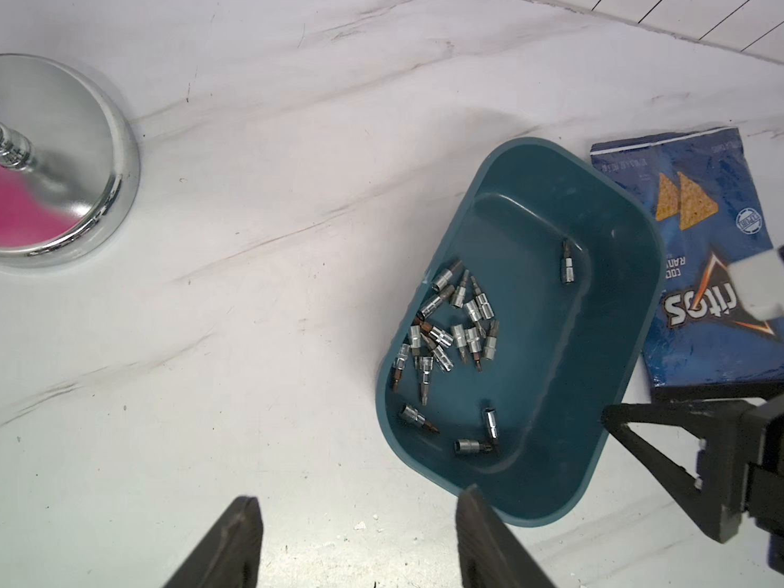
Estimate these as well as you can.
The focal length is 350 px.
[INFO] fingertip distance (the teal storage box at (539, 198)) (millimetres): 317
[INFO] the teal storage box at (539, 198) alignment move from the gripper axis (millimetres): 177 to the right, 24 up
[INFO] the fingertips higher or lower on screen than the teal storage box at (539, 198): lower
